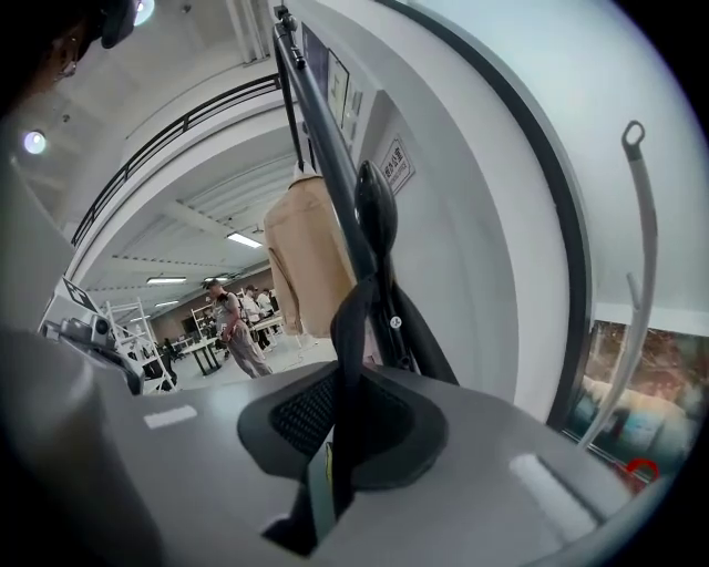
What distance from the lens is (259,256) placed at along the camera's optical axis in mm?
4411

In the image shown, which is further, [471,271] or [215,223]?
[215,223]

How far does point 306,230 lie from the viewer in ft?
2.27

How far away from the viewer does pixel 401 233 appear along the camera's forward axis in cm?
53.2

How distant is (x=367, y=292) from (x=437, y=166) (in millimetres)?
283

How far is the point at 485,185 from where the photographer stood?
0.574ft

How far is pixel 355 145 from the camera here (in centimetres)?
49.3

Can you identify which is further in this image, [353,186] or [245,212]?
[245,212]

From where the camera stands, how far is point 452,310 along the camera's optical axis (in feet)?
1.27

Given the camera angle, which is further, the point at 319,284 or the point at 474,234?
the point at 319,284

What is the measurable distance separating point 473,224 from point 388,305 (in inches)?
8.85

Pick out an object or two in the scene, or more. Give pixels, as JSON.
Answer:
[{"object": "rounded hook", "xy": [374, 210]}]

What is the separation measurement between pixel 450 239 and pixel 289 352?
383.5cm

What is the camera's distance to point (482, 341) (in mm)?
283

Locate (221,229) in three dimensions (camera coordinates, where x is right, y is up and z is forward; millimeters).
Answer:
(-2552, 975, 2665)

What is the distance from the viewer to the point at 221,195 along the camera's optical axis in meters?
1.94

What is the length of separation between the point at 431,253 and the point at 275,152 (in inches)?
90.55

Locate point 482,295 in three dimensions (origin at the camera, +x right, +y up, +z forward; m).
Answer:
(0.228, -0.026, 0.254)
